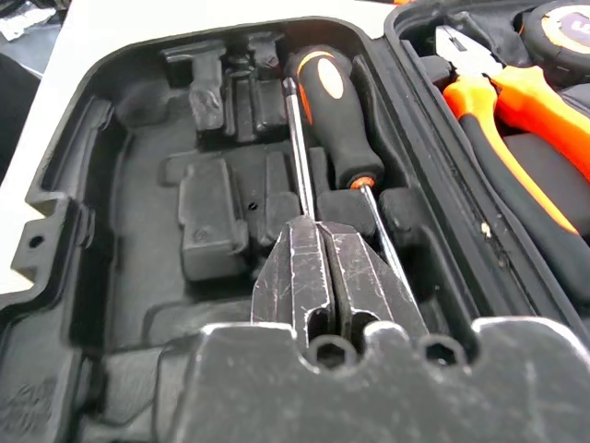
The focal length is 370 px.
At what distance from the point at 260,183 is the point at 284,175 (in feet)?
0.051

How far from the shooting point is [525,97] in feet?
0.476

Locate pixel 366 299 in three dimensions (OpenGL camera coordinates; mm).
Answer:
(13, -14, -64)

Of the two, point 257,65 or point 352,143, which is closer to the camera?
point 352,143

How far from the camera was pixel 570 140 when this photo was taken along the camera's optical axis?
5.26 inches

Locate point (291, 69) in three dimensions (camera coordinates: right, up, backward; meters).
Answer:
(0.000, 0.076, -0.184)

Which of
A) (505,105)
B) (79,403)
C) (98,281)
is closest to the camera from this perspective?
(79,403)

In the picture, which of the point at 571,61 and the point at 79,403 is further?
the point at 571,61

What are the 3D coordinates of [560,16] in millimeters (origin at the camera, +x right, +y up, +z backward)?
(131, 99, -177)

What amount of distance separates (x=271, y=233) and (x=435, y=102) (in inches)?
3.38

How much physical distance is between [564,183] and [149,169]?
16.4 cm

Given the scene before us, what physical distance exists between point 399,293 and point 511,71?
0.138 metres

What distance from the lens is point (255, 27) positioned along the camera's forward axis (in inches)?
7.33

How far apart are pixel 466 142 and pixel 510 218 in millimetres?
33

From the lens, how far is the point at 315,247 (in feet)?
0.243

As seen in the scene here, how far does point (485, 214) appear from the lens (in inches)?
4.36

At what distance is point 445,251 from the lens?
10.9cm

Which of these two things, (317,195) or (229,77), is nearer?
(317,195)

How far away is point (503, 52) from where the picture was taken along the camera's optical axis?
0.575ft

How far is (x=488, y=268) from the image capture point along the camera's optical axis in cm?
10.1

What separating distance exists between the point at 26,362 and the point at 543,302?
13.8 centimetres

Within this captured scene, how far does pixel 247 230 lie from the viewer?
0.393 feet

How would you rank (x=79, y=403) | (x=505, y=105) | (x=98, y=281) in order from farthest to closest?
(x=505, y=105) > (x=98, y=281) > (x=79, y=403)
